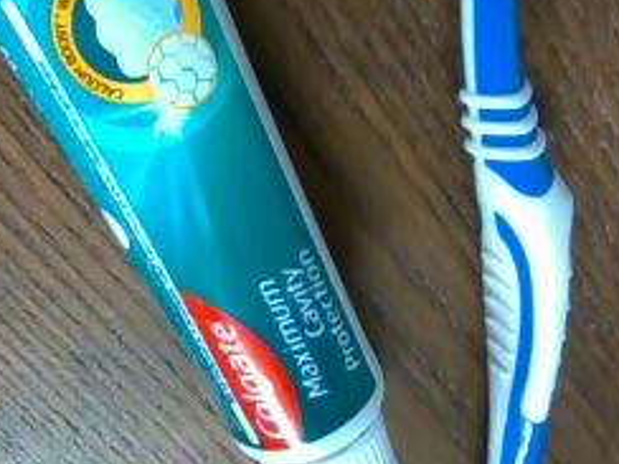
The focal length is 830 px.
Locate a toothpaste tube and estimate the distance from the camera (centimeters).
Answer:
(150, 150), 8.5 centimeters

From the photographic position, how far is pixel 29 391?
4.47 inches

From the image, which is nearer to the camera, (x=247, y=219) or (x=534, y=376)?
(x=247, y=219)

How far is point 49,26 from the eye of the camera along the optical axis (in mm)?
79

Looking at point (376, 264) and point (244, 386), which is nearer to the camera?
point (244, 386)

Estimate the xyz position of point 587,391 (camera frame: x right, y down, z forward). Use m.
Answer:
(0.044, 0.026, 0.144)

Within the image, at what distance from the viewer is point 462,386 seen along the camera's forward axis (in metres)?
0.137

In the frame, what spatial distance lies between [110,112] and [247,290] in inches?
0.99

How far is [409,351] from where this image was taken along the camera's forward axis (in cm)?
13.1

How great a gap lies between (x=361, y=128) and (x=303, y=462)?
4.4 cm

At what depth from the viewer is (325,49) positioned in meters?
0.107

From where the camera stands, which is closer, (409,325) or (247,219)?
(247,219)

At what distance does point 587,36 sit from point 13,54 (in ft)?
0.244

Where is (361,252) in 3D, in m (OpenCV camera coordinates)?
(0.007, 0.003, 0.121)

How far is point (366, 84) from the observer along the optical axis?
0.111 metres

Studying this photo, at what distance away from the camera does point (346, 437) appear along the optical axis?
10.6 centimetres

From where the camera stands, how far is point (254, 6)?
102mm

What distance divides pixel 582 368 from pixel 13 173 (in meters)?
0.094
